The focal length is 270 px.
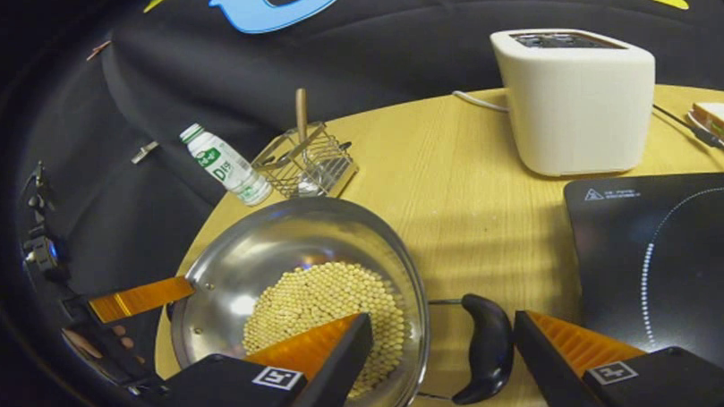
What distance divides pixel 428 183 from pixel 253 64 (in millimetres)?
647

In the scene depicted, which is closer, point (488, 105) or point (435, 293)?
point (435, 293)

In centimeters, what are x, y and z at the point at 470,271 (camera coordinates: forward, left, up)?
(20.8, -8.9, -6.5)

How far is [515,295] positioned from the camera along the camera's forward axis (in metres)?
0.170

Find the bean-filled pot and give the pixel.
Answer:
(286, 278)

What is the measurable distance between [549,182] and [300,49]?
625mm

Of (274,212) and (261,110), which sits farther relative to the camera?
(261,110)

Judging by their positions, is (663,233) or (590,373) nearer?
(590,373)

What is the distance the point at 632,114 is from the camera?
0.397 feet

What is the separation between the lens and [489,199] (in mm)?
250

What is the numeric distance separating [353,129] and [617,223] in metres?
0.486

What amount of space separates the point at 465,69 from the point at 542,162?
0.413 m

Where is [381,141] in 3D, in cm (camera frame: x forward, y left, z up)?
(42.8, -2.7, 11.3)

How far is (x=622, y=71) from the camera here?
0.321 ft

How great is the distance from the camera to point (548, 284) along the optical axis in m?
0.161

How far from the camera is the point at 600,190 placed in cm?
13.9

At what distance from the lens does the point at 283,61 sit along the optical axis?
568 millimetres

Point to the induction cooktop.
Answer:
[706,269]

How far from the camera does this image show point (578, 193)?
0.494ft
